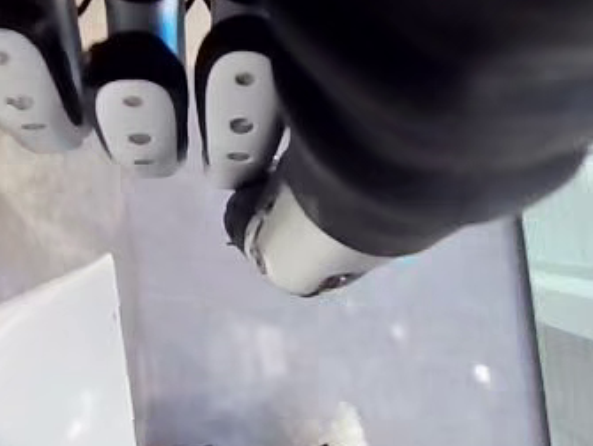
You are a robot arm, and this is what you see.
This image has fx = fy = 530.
- the spot at x=271, y=172 vs the spot at x=547, y=169 farther: spot at x=271, y=172
- more distant: the spot at x=492, y=68 or the spot at x=131, y=163: spot at x=131, y=163
- measured depth of the spot at x=236, y=163 (metres): 0.106
- nearer item, the spot at x=29, y=324 vs the spot at x=238, y=202: spot at x=238, y=202
- real distance the spot at x=492, y=68 to the spot at x=131, y=163 (metres): 0.079
- measured distance the spot at x=271, y=172 to the spot at x=547, y=169 (metres): 0.049
- true distance the spot at x=29, y=324 to the spot at x=236, y=163 (metres): 0.182
